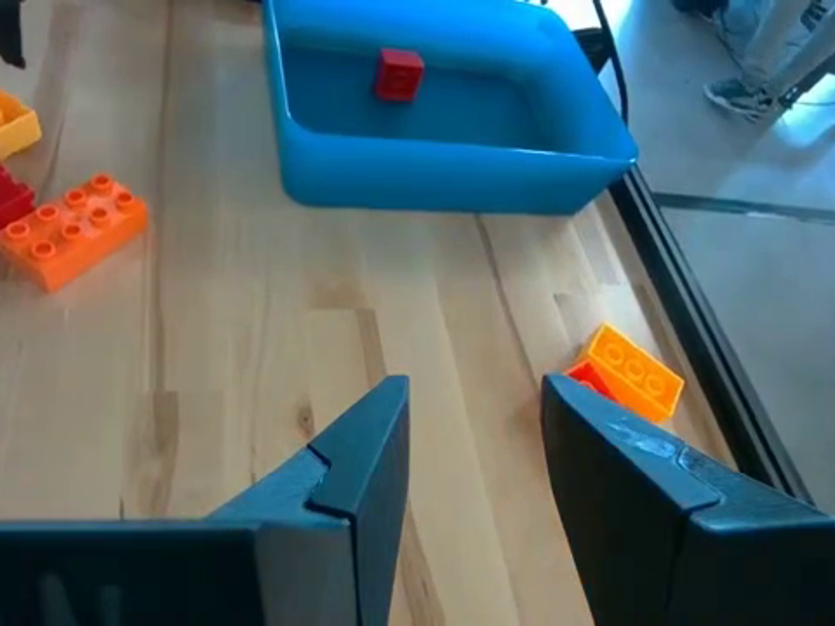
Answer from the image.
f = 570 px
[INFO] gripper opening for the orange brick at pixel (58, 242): 3.6 centimetres
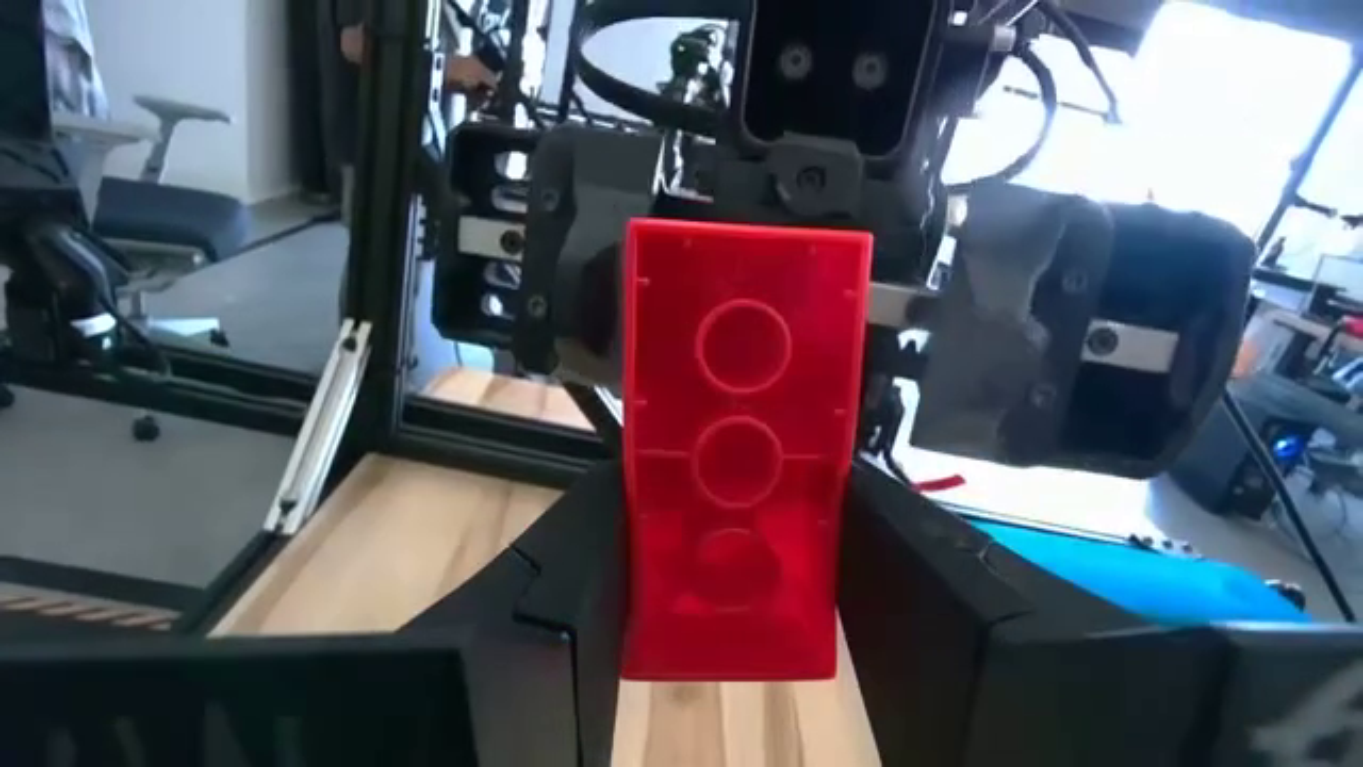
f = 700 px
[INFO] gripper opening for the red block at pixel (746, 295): 3.0 centimetres
